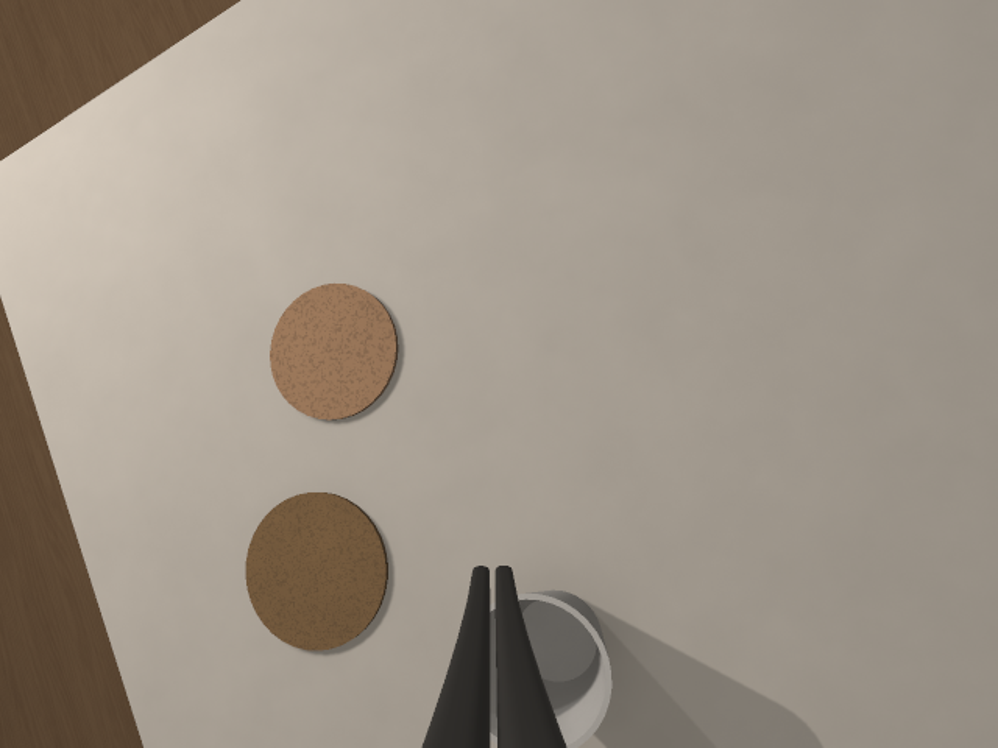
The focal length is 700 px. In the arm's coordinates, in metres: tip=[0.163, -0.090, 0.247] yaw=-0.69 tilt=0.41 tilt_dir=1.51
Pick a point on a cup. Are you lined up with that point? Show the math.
Cup: at (563, 661)
Where the gripper would land: (613, 501)
Offset right in the image ≈ -0.032 m
Offset up in the image ≈ -0.092 m
Image right, in the arm's axes = (cos(yaw), sin(yaw)) = (cos(-0.69), sin(-0.69)) = (0.771, -0.637)
Image up, in the arm's axes = (-sin(yaw), cos(yaw)) = (0.637, 0.771)
Move = offset right · image right + offset up · image up = -0.032 · (0.771, -0.637) + (-0.092) · (0.637, 0.771) = (-0.083, -0.051) m
Target = tip + move = (0.163, -0.090) + (-0.083, -0.051) = (0.080, -0.141) m
Length of the move = √((-0.083)² + (-0.051)²) = 0.097 m
Lined up (within 0.02 m)? 0.097 ≥ 0.02, so no
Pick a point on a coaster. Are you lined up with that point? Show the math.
Coaster: at (317, 571)
Where the gripper would land: (613, 501)
Offset right in the image ≈ -0.193 m
Offset up in the image ≈ -0.044 m
Image right, in the arm's axes = (cos(yaw), sin(yaw)) = (cos(-0.69), sin(-0.69)) = (0.771, -0.637)
Image up, in the arm's axes = (-sin(yaw), cos(yaw)) = (0.637, 0.771)
Move = offset right · image right + offset up · image up = -0.193 · (0.771, -0.637) + (-0.044) · (0.637, 0.771) = (-0.177, 0.089) m
Target = tip + move = (0.163, -0.090) + (-0.177, 0.089) = (-0.014, -0.001) m
Length of the move = √((-0.177)² + 0.089²) = 0.198 m
Lined up (within 0.02 m)? 0.198 ≥ 0.02, so no
